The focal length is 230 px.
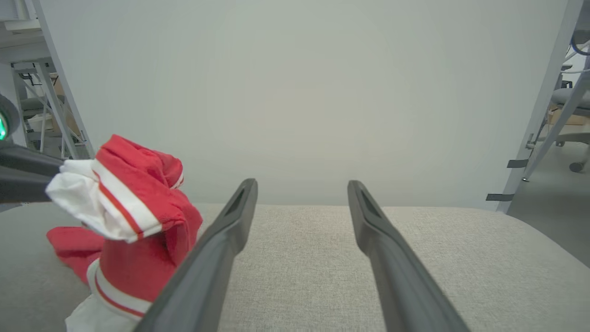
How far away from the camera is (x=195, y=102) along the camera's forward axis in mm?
576

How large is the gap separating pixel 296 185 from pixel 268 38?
1.196 ft

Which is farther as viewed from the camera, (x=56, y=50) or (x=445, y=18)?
(x=56, y=50)

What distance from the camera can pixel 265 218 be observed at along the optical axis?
0.389 metres

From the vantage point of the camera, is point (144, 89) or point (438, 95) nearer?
point (438, 95)

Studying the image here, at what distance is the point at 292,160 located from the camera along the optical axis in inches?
23.52

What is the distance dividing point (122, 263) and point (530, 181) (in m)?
1.933

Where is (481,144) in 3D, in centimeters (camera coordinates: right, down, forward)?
(43.1, -4.9, 50.8)

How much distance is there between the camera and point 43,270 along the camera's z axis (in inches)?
11.02

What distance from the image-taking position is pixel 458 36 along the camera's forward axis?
42.8 centimetres

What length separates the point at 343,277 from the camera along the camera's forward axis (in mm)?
263

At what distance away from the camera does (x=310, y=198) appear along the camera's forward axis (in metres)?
0.637

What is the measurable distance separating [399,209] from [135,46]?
0.703 meters

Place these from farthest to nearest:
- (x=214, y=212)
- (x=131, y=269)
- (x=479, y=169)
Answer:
(x=479, y=169) > (x=214, y=212) > (x=131, y=269)

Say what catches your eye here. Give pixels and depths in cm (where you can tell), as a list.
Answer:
- grey floor (553, 222)
- office chair (571, 97)
- slanted metal post (563, 117)
- plain pale wall (299, 91): 52.3 cm

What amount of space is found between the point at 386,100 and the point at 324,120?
144mm

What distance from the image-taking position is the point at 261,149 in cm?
60.0

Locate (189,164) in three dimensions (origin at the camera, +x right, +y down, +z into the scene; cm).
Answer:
(-30.3, -0.1, 65.7)
